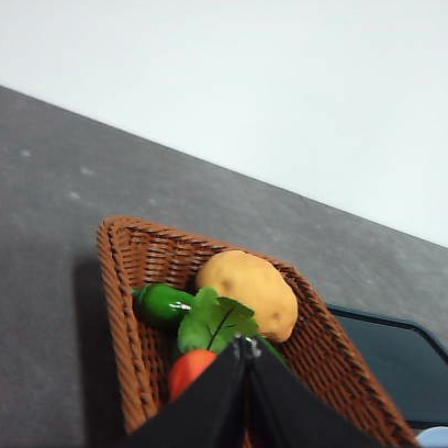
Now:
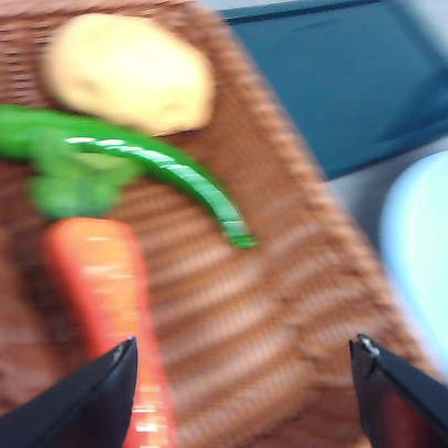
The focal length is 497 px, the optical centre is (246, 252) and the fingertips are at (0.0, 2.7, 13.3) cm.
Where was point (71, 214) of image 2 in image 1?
[197, 349]
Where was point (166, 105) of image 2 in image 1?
[271, 313]
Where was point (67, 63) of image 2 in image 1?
[215, 268]
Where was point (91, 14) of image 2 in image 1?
[235, 250]
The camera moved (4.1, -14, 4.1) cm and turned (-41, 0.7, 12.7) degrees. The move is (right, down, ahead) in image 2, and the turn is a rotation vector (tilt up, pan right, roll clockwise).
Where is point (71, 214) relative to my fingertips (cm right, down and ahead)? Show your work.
Same point in image 1: (197, 349)
Lens distortion: small
Corrected for the turn = (197, 349) rotated by (41, -0.7, -12.7) degrees = (165, -20)
Disparity in y = -20 - 214 = -234 px
Pixels from centre = -20 - 252 = -272 px
Depth = (focal length * move down - pixels from centre * move ahead) / disparity = (497 * (-14) - (-272) * 4.1) / (-234) = (-6958 - (-1115.2)) / (-234) = -5842.8 / (-234) = 25.0 cm
Right of the camera = (x - centre x) * depth / focal length = (71 - 246) * 25.0 / 497 = -8.8 cm
Down from the camera = (y - centre y) * depth / focal length = (214 - 252) * 25.0 / 497 = -1.9 cm
From the fingertips = (right, down, depth) - fingertips = (-8.8, -1.9, 25.0) - (0.0, 2.7, 13.3) = (-8.8, -4.6, 11.7) cm
Between the fingers? no
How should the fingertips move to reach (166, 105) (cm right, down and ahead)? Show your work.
Same point in image 1: (271, 313)
Lens distortion: small
Corrected for the turn = (271, 313) rotated by (41, -0.7, -12.7) degrees = (238, -88)
Disparity in y = -88 - 105 = -193 px
Pixels from centre = -88 - 252 = -340 px
Depth = (focal length * move down - pixels from centre * move ahead) / disparity = (497 * (-14) - (-340) * 4.1) / (-193) = (-6958 - (-1394)) / (-193) = -5564 / (-193) = 28.8 cm
Right of the camera = (x - centre x) * depth / focal length = (166 - 246) * 28.8 / 497 = -4.6 cm
Down from the camera = (y - centre y) * depth / focal length = (105 - 252) * 28.8 / 497 = -8.5 cm
From the fingertips = (right, down, depth) - fingertips = (-4.6, -8.5, 28.8) - (0.0, 2.7, 13.3) = (-4.6, -11.2, 15.5) cm
Between the fingers? no
